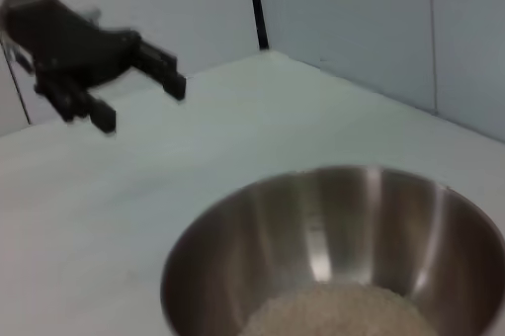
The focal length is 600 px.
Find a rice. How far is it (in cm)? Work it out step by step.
Pixel: (323, 315)
Endpoints: (253, 314), (420, 314)
Size in pixels = 420 - 253 = 167 px
True size ~ 12.3 cm
Distance = focal length * true size / size in pixels = 600 * 12.3 / 167 = 44.2 cm
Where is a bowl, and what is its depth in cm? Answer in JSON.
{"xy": [391, 229], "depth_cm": 46.5}
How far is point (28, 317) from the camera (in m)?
0.51
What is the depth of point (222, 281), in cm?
45.3
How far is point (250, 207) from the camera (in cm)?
47.4
